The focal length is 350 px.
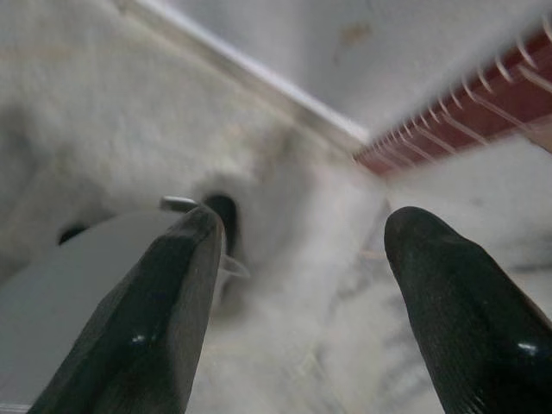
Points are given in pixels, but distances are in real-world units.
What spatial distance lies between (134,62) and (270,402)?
0.622 meters

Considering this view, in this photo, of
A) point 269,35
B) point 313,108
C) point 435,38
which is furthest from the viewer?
point 313,108

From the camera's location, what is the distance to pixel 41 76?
1.959 ft

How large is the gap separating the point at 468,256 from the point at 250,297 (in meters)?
0.555

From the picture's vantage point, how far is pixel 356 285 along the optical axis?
60.6 centimetres

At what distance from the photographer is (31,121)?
59.6cm

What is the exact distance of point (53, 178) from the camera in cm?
59.4

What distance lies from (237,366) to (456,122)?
19.85 inches

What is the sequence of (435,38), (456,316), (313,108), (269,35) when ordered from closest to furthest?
1. (456,316)
2. (435,38)
3. (269,35)
4. (313,108)

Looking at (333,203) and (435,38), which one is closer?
(435,38)

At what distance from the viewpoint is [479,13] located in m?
0.224

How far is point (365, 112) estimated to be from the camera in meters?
0.474

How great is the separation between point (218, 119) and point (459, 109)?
399 millimetres

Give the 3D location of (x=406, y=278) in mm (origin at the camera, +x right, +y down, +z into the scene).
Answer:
(33, 19, 88)

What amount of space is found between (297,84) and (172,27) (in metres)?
0.248

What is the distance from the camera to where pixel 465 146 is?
336 millimetres

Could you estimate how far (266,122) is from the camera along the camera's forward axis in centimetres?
60.0

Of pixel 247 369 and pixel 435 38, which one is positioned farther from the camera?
pixel 247 369

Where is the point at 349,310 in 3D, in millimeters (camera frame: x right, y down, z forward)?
(127, 184, 605)

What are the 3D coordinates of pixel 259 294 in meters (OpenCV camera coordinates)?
(-0.028, 0.156, 0.598)

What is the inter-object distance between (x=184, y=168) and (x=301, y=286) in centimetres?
28.3

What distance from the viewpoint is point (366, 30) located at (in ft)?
1.035
